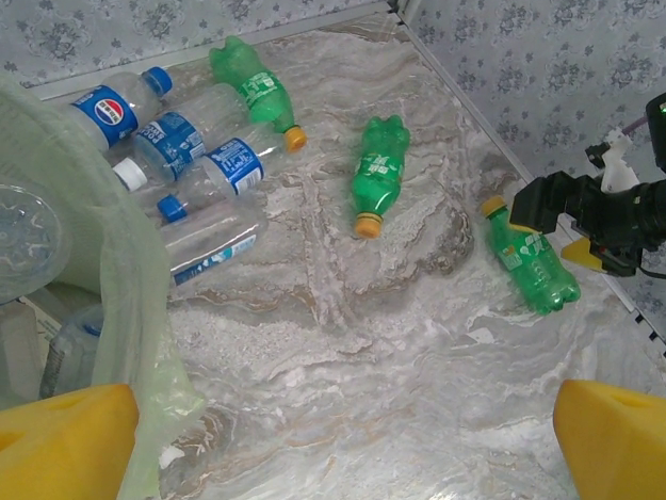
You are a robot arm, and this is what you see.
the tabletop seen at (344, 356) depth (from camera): 45.4 cm
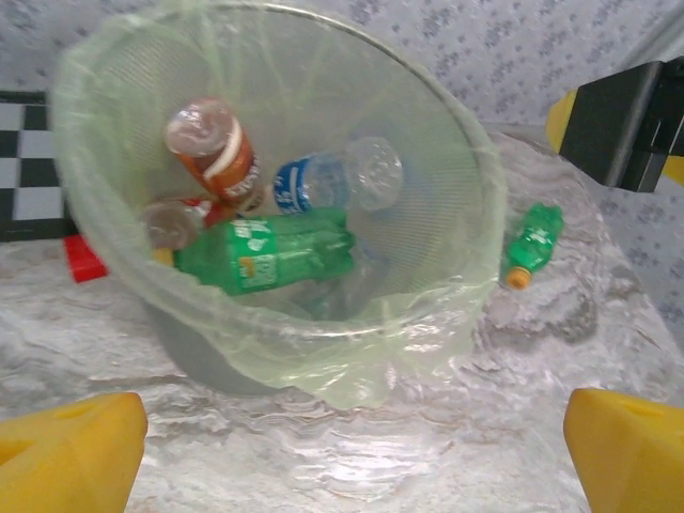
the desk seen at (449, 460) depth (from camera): 47.4 cm
